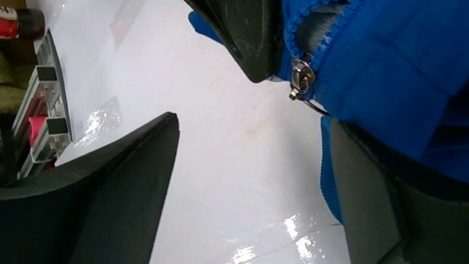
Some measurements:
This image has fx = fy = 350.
Horizontally in the image, is the metal zipper slider near (301,80) on the left or the right of the blue cloth near (447,14)? -> Left.
Quick one: in the image, is the blue cloth near (447,14) down or up from the metal zipper slider near (301,80)? -> Up.
